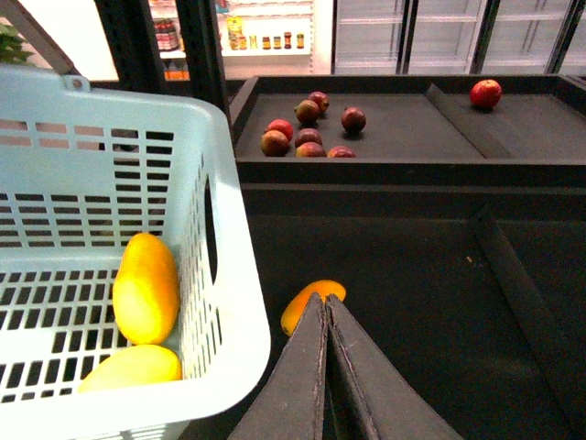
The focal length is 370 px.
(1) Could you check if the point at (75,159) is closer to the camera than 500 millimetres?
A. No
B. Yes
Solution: B
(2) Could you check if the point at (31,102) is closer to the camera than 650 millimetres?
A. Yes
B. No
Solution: A
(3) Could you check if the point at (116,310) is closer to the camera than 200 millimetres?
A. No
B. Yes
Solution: A
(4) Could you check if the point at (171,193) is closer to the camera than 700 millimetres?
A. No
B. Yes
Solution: B
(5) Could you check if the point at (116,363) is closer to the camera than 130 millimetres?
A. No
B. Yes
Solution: A
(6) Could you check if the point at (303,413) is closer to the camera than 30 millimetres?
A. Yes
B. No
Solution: B
